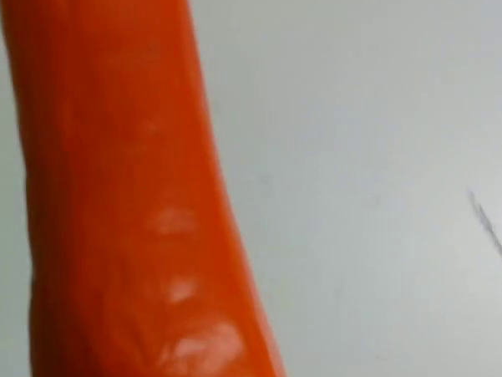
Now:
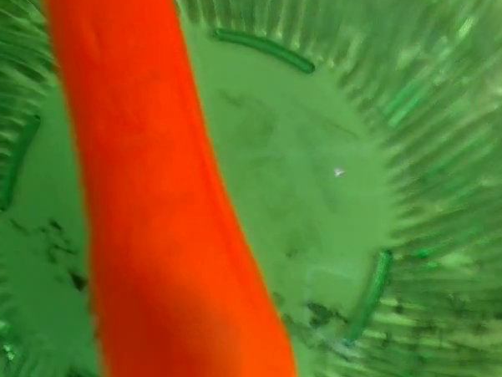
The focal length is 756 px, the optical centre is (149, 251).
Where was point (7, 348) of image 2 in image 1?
out of view
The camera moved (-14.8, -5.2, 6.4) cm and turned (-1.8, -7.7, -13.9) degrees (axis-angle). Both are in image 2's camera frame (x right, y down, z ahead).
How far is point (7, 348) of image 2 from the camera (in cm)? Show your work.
In image 1: out of view, so can't triangulate
Depth by eye ≈ 20.6 cm
